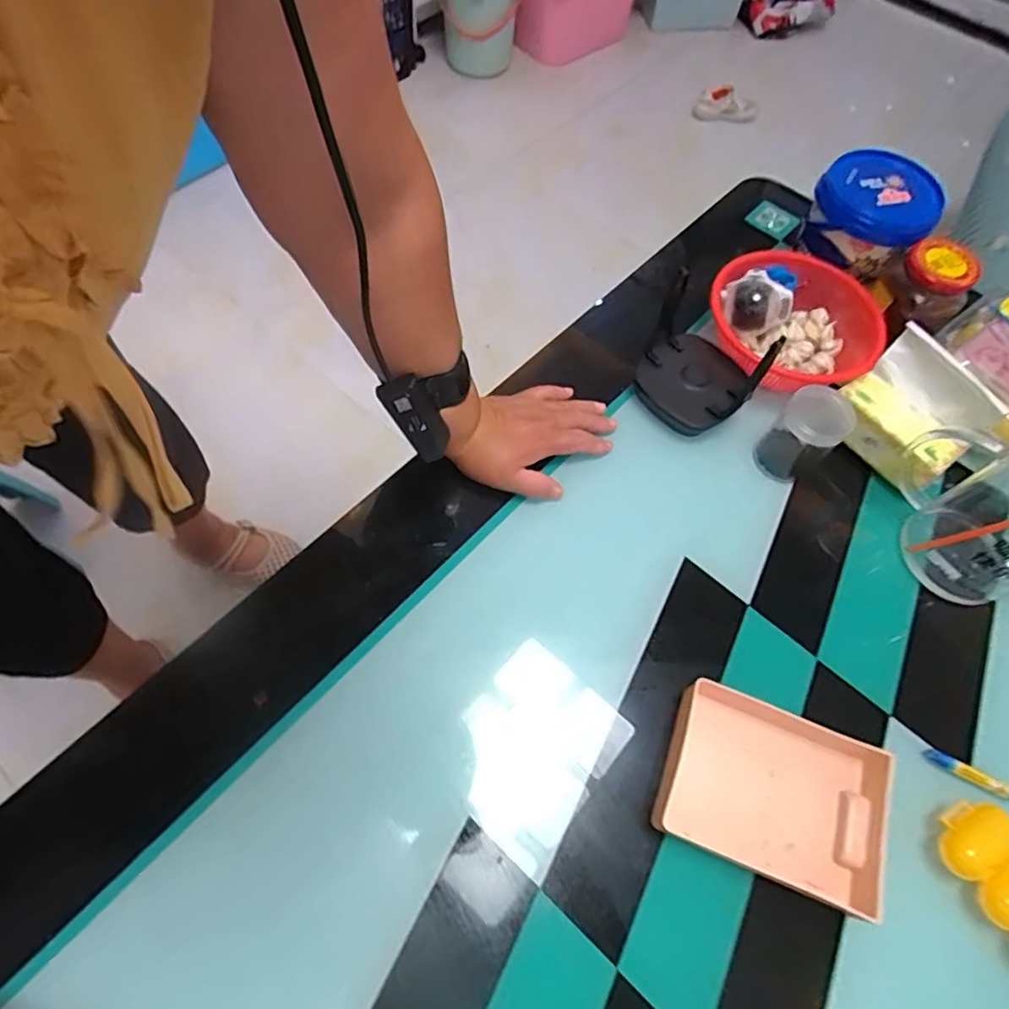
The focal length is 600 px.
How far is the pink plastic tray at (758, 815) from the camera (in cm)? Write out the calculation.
Edges: (667, 754), (885, 843)
Physical span ≈ 17.8 cm
Span in pixels = sqrt((885 - 667)^2 + (843 - 754)^2) = 235 px
Distance = focal length * physical span / span in pixels = 600 * 17.8 / 235 = 45.4 cm
